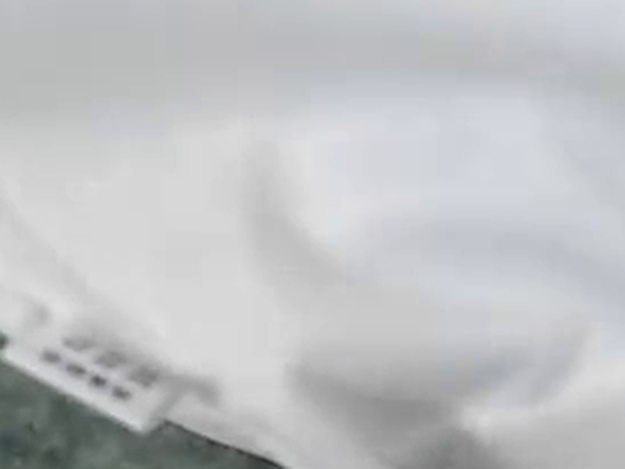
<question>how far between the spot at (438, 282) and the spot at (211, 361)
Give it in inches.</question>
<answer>around 1.0 in</answer>
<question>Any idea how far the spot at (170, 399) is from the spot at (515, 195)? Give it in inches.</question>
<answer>around 1.6 in</answer>
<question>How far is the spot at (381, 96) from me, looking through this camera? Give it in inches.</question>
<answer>around 3.9 in</answer>
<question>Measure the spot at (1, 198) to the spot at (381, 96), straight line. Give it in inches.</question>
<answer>around 1.5 in</answer>
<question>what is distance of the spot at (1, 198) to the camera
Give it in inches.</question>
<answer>around 4.1 in</answer>
